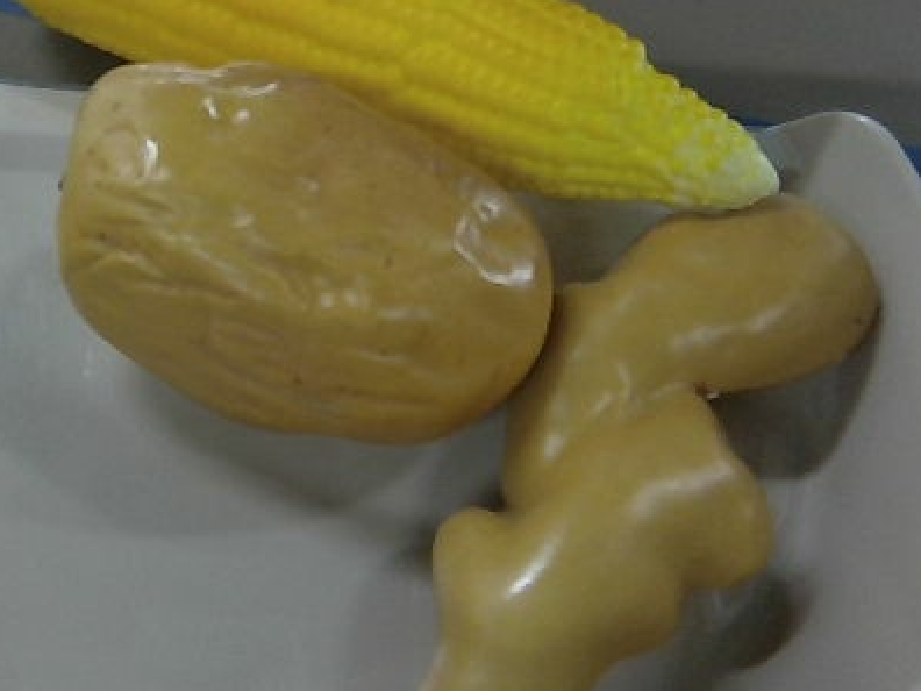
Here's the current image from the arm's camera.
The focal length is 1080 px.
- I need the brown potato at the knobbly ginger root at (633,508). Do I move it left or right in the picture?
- right
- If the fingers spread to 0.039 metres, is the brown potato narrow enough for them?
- no
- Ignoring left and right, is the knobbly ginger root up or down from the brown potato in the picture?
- down
